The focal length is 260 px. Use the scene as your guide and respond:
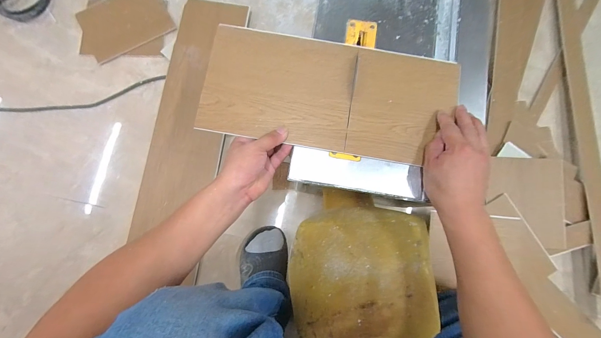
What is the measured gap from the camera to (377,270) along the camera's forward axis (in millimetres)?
406

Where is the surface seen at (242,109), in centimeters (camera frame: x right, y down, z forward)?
(-9.3, -9.5, 40.9)

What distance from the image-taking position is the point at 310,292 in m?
0.425

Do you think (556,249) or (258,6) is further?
(258,6)

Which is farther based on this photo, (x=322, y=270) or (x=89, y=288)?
(x=322, y=270)

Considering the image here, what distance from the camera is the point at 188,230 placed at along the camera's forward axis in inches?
12.82

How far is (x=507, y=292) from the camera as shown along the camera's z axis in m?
0.301

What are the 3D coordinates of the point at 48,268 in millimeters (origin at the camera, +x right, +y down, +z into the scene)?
(-642, 254, 653)

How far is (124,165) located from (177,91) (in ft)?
0.816

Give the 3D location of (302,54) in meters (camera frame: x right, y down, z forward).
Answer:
(0.004, -0.190, 0.426)

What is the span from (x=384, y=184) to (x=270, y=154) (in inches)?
7.31

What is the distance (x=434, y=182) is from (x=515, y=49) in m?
0.669

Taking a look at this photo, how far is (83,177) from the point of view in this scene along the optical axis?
68.1cm

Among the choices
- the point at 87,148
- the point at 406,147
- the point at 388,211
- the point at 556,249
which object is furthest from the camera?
the point at 87,148

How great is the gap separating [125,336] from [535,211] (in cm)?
83.0

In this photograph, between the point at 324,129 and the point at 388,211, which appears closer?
the point at 324,129

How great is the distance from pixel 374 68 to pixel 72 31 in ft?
2.962

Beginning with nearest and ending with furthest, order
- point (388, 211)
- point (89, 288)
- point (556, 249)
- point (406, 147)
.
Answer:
point (89, 288), point (406, 147), point (388, 211), point (556, 249)

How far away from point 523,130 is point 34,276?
132.1cm

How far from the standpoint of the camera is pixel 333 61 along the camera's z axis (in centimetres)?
42.3

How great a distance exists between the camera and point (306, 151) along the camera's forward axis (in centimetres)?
40.1

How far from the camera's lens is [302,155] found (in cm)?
40.1

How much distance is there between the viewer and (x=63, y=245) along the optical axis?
65.1 cm
